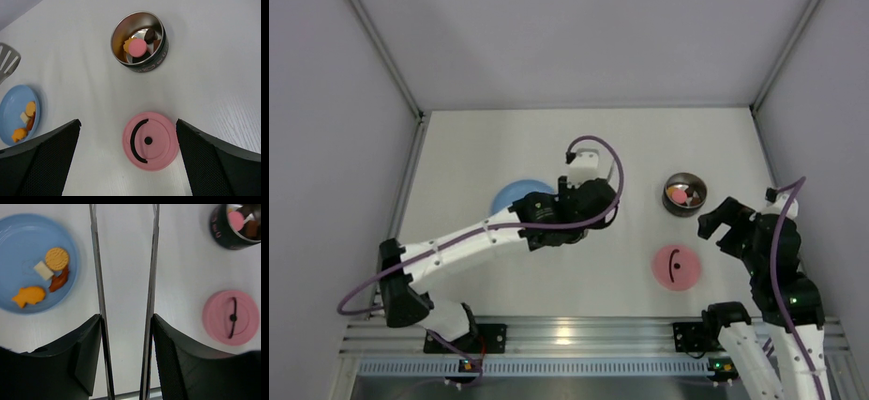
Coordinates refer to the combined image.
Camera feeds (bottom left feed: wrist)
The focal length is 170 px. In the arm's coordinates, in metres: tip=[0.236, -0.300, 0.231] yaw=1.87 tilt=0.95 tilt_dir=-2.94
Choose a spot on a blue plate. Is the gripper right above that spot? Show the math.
Blue plate: at (10, 240)
Where the gripper would land: (114, 313)
Gap right in the image: about -0.215 m
Gap up in the image: about 0.150 m
Image right, in the arm's axes = (cos(yaw), sin(yaw)) = (cos(1.87), sin(1.87)) = (-0.295, 0.956)
Image up, in the arm's axes = (-sin(yaw), cos(yaw)) = (-0.956, -0.295)
Move = gap right * image right + gap up * image up = -0.215 * (-0.295, 0.956) + 0.150 * (-0.956, -0.295) = (-0.080, -0.250) m
New position = tip + move = (0.236, -0.300) + (-0.080, -0.250) = (0.156, -0.550) m
Length of the move = sqrt((-0.080)^2 + (-0.250)^2) = 0.262 m
Lined up (within 0.02 m)? 0.262 >= 0.02, so no
